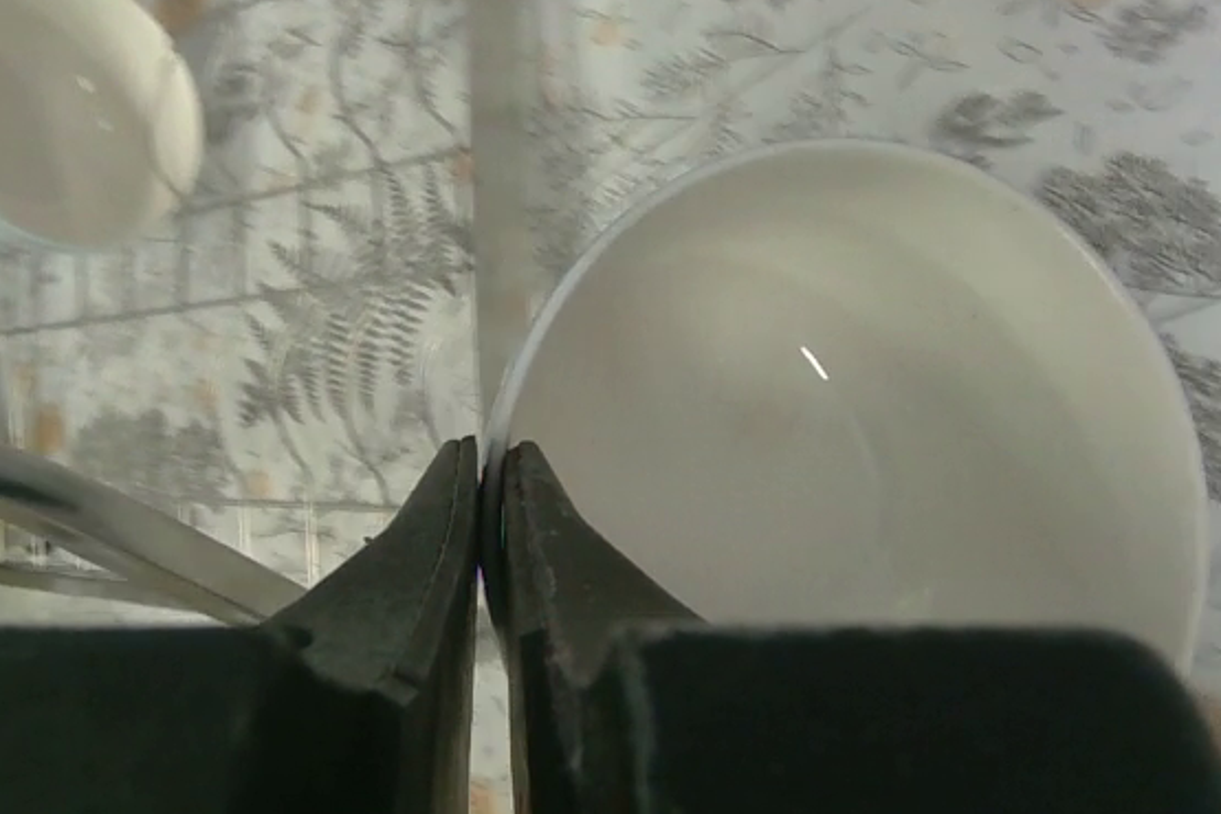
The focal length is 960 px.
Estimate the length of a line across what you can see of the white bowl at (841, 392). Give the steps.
Physical size ~ 10.7 cm
Edge pixels: (517, 356), (1188, 417)
Apparent size = sqrt((1188 - 517)**2 + (417 - 356)**2) = 674 px
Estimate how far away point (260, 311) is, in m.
0.449
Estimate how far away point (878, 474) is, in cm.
17.4
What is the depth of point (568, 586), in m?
0.088
